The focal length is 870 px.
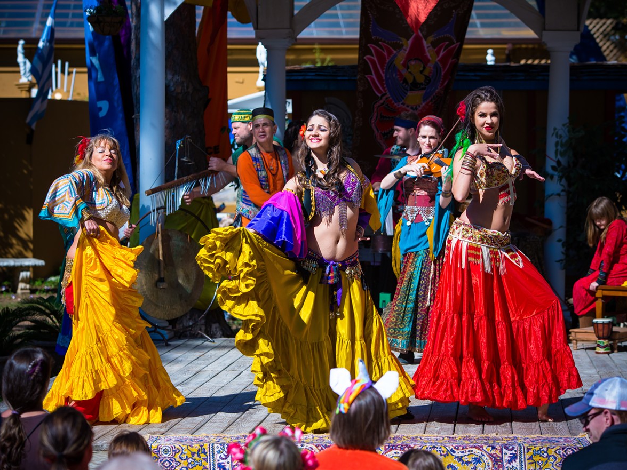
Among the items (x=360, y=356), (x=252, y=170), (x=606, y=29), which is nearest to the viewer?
(x=360, y=356)

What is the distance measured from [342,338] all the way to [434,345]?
0.58m

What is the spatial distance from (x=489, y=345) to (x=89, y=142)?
2881mm

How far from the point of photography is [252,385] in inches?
251

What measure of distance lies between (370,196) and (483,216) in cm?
69

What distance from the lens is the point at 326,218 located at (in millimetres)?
5133

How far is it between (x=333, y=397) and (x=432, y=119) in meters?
2.43

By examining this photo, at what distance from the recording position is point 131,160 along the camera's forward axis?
9.02m

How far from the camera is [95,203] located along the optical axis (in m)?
5.52

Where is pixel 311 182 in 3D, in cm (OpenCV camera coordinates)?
(-1, -31, 511)

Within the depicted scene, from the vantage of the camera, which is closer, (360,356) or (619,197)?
(360,356)

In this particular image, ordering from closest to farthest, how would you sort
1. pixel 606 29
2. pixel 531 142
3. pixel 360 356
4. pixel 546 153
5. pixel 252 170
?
pixel 360 356, pixel 252 170, pixel 546 153, pixel 531 142, pixel 606 29

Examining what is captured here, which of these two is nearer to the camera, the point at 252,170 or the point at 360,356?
the point at 360,356

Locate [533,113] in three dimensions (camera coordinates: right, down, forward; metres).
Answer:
(2.94, -1.61, 11.55)

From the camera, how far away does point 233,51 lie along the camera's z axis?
18523mm

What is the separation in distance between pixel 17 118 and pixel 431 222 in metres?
9.13

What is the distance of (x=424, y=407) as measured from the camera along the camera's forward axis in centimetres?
574

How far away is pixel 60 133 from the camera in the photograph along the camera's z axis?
14118 millimetres

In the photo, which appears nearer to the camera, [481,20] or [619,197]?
[619,197]

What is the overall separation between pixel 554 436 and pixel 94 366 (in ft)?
8.94

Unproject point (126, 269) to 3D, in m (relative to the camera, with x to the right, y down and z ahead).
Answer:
(-1.17, 0.21, 5.43)

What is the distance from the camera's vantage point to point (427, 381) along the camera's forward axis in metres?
5.17

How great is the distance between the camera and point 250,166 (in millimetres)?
7256
